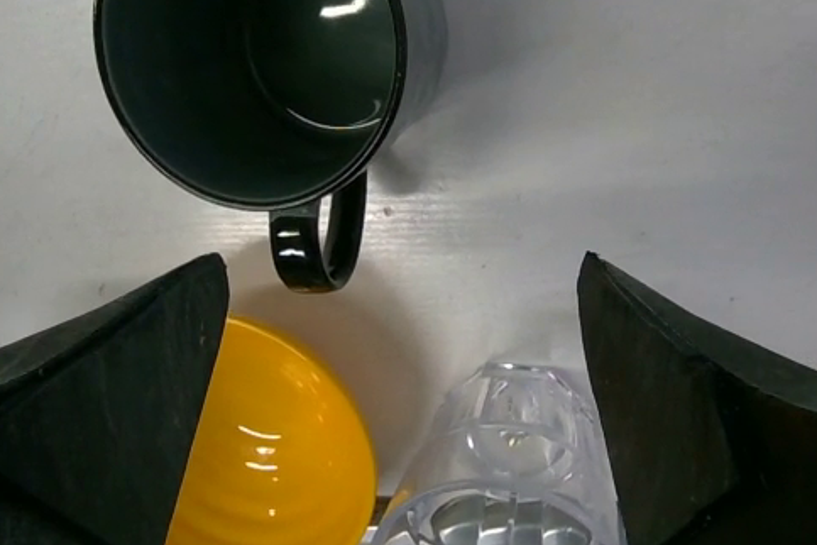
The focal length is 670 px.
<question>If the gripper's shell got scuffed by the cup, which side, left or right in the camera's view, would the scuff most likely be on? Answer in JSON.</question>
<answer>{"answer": "left"}</answer>
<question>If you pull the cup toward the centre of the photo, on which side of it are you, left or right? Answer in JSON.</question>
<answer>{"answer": "right"}</answer>
